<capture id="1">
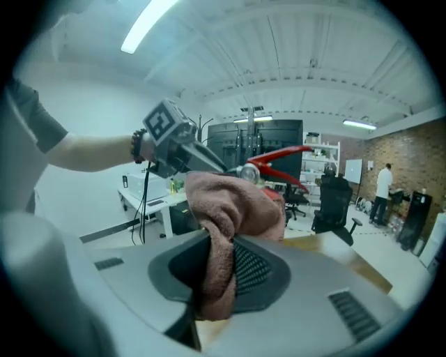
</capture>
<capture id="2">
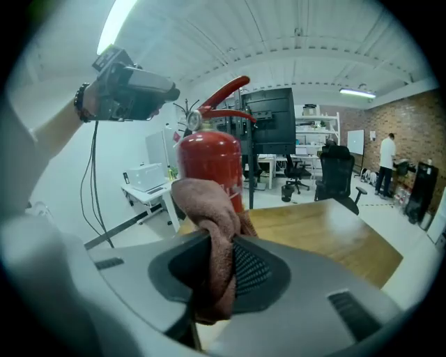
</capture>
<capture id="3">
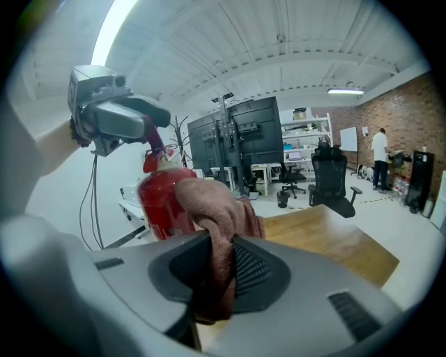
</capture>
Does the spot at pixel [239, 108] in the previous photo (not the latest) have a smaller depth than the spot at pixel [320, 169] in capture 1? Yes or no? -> Yes.
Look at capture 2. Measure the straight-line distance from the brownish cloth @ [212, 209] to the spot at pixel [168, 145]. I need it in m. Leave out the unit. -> 1.74
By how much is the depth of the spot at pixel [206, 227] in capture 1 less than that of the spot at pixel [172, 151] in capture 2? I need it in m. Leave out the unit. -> 1.52
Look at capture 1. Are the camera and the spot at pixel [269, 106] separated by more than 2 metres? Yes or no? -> Yes.
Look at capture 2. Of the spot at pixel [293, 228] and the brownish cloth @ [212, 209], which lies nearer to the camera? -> brownish cloth @ [212, 209]
